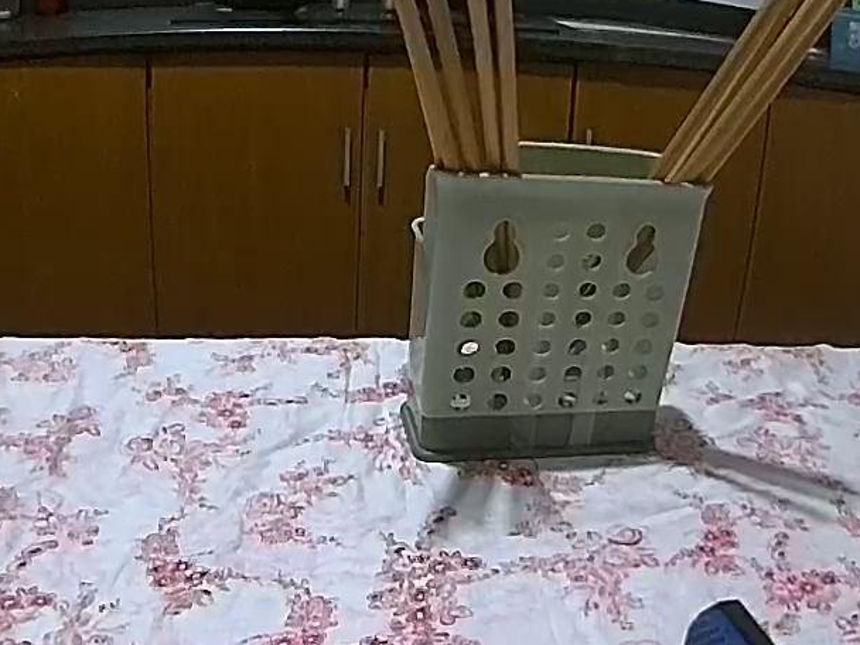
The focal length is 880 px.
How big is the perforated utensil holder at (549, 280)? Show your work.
Actual span ≈ 15.4 cm
Edge pixels: (545, 456), (566, 144)
Span in the image = √((566 - 545)² + (456 - 144)²) = 313 px
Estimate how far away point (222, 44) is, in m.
1.410
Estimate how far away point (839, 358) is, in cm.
54.5
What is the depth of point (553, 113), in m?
1.473
